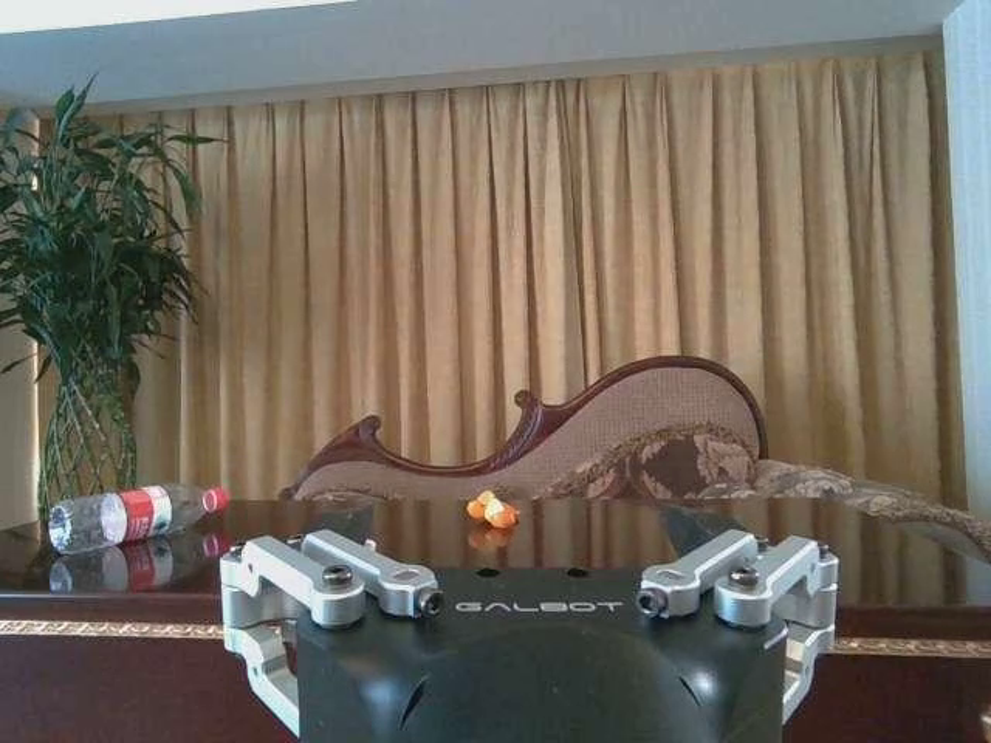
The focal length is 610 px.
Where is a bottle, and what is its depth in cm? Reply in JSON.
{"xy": [90, 522], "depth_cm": 70.2}
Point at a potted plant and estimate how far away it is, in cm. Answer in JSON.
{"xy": [95, 271], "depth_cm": 211.0}
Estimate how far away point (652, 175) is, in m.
2.68
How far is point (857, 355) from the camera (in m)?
2.51
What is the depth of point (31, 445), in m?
2.83
